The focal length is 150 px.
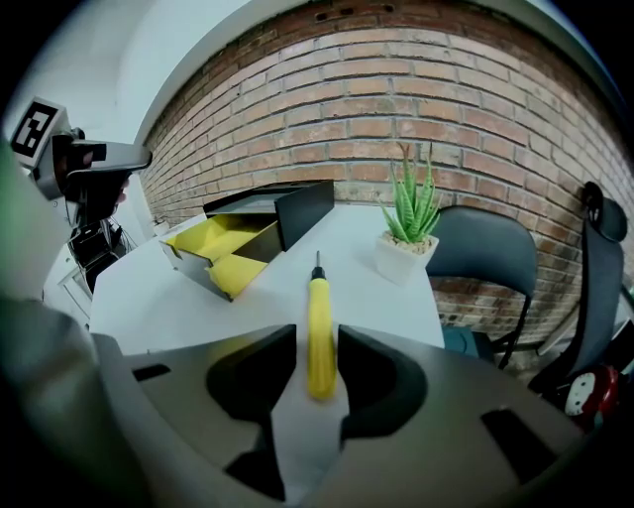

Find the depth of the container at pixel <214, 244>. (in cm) 26.0 centimetres, roughly.
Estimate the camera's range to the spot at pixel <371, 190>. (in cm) Close to 38.7 centimetres.
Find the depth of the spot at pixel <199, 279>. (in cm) Approximately 15.3 centimetres.
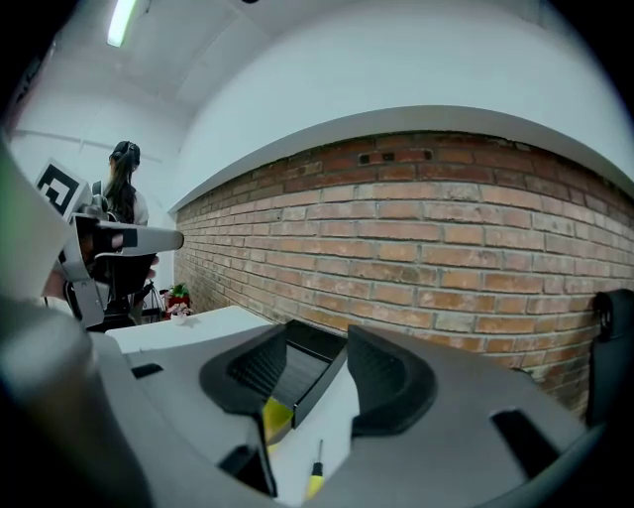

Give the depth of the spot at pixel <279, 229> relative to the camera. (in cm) It's 57.0 centimetres away.
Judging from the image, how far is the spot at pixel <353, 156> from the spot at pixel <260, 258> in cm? I'd say 52.5 centimetres.
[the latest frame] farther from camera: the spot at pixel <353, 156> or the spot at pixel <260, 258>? I think the spot at pixel <260, 258>.
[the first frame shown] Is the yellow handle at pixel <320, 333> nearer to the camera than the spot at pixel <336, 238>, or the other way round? The yellow handle at pixel <320, 333> is nearer.
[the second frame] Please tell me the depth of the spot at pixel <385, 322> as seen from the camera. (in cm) Its depth is about 37.4 centimetres.
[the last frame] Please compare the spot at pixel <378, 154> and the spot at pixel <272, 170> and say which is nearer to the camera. the spot at pixel <378, 154>
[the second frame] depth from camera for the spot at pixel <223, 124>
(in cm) Looks like 65.1 centimetres.
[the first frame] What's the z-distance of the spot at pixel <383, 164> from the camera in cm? Around 34.0 centimetres.
